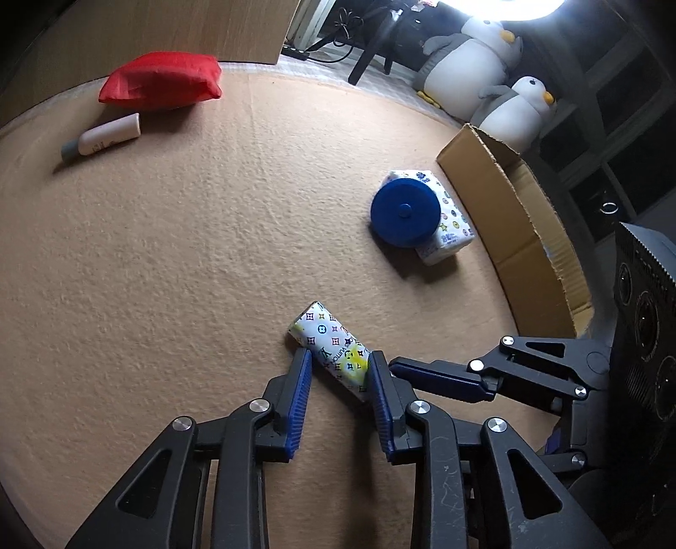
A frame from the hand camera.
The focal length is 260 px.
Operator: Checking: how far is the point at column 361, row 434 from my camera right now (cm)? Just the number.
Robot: 12.3
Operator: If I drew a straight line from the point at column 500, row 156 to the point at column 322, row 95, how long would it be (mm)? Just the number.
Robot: 262
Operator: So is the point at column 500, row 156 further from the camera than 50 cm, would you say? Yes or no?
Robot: No
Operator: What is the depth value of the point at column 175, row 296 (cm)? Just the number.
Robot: 11.2
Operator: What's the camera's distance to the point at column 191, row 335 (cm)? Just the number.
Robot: 10.9
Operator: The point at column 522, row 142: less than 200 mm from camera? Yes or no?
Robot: No
